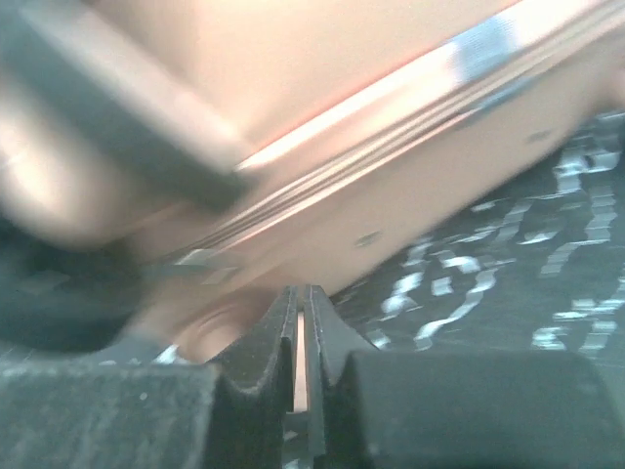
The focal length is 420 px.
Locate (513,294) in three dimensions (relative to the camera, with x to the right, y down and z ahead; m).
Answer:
(0.114, 0.034, 0.240)

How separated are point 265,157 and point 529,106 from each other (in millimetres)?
145

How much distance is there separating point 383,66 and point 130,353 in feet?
0.732

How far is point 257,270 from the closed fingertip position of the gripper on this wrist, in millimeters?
38

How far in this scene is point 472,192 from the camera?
253mm

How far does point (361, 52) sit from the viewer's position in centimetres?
14.5

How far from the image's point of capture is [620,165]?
0.283 m

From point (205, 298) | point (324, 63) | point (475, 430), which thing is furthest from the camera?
point (205, 298)

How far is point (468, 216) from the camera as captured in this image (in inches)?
11.03

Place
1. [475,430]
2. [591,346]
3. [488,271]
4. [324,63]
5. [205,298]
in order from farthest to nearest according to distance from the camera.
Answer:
[488,271], [591,346], [205,298], [324,63], [475,430]

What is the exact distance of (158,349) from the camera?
0.852 ft

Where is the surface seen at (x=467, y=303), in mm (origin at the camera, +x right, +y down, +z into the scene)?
(88, 39, 242)

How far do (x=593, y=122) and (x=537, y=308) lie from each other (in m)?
0.168

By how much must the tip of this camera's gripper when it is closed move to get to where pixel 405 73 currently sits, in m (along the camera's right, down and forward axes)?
(0.038, -0.079, 0.005)

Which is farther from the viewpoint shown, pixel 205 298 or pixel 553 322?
pixel 553 322

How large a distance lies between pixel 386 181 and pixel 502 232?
0.123 meters

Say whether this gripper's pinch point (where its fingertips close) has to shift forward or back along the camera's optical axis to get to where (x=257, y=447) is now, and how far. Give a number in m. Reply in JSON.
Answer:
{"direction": "back", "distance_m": 0.092}

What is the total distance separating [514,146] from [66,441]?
0.250 m

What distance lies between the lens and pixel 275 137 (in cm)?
14.4

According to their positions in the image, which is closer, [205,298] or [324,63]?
[324,63]

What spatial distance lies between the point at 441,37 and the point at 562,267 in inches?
6.30

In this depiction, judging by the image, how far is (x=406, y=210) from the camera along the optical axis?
0.222 metres

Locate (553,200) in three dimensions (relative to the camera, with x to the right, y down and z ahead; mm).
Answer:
(156, -22, 275)

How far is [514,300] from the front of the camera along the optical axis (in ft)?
0.780

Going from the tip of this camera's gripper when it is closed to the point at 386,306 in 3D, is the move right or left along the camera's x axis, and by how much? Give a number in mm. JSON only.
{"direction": "right", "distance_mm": 47}

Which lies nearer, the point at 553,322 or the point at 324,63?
the point at 324,63

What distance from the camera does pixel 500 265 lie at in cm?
25.3
